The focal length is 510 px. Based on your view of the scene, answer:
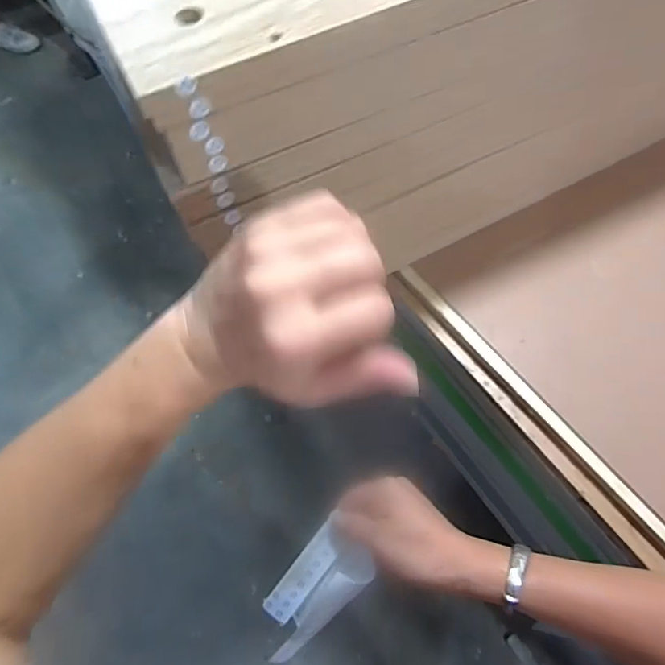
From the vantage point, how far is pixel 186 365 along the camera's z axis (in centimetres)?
26.8

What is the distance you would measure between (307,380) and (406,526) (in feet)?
0.60

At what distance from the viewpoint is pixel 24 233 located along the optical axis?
5.659 ft

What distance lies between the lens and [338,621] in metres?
1.13

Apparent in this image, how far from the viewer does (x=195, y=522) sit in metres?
1.24

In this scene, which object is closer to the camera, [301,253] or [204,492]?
[301,253]

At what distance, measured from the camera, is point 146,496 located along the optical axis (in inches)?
48.85

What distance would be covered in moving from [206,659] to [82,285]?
3.784ft

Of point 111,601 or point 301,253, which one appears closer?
point 301,253

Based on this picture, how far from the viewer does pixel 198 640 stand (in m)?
1.09

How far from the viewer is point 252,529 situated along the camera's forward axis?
1.24 m

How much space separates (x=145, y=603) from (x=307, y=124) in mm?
1133

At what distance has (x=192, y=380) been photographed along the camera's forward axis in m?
0.27

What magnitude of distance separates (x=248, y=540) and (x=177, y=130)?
1140mm

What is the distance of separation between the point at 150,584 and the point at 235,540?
7.91 inches

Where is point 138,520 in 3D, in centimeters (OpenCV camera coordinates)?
(-45.0, 43.9, 120.1)

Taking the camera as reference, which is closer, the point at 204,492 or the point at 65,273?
the point at 204,492

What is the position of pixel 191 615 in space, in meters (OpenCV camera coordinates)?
(-0.310, 0.623, 1.121)

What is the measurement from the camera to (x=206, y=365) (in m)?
0.27

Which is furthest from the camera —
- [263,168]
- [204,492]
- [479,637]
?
[204,492]

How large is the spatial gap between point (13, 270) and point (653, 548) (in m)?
1.84

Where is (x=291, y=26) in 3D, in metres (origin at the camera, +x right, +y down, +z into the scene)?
(-0.020, -0.153, 0.264)

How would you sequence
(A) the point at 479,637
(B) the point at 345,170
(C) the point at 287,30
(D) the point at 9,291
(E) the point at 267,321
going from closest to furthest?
(E) the point at 267,321
(C) the point at 287,30
(B) the point at 345,170
(A) the point at 479,637
(D) the point at 9,291
